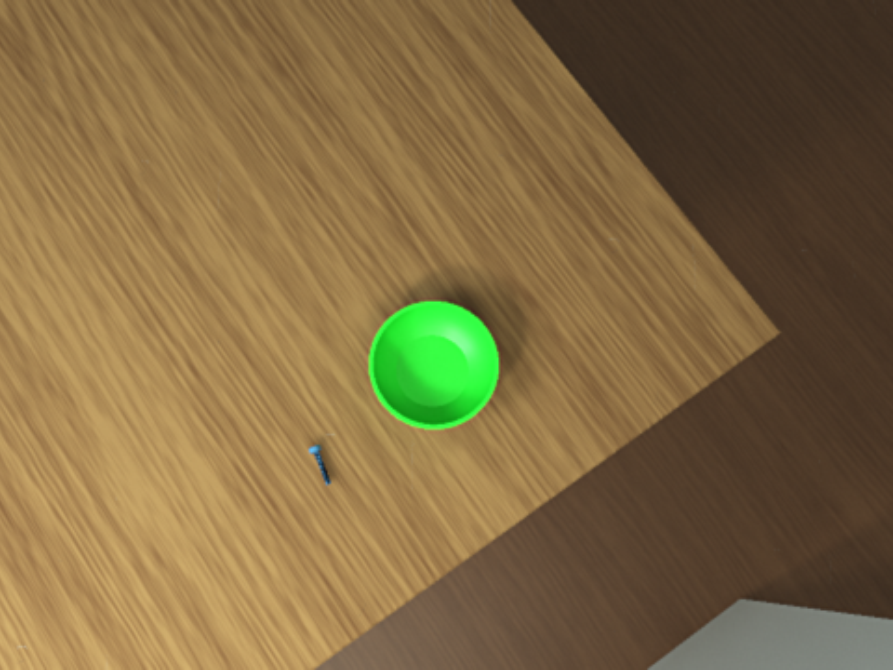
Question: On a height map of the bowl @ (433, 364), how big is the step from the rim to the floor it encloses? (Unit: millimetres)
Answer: 32 millimetres

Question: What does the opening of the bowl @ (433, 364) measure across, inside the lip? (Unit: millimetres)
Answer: 112 millimetres

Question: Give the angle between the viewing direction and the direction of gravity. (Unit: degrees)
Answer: 13 deg

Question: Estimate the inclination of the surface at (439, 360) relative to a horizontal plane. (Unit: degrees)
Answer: 0 deg

